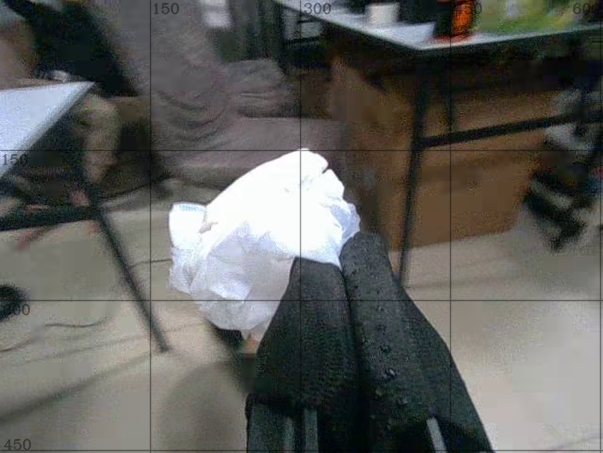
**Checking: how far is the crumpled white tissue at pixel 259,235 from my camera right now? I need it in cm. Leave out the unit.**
10.0

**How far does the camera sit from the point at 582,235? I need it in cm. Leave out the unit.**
118.8

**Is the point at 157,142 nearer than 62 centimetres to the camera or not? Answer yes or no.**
no

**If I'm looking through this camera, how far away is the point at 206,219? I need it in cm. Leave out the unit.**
12.1

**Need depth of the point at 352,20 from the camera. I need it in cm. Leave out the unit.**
109.4

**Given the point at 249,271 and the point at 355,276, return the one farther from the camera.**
point at 249,271

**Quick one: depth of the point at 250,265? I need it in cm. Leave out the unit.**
10.6

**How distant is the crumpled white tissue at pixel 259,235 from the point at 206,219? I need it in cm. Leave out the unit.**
2.9

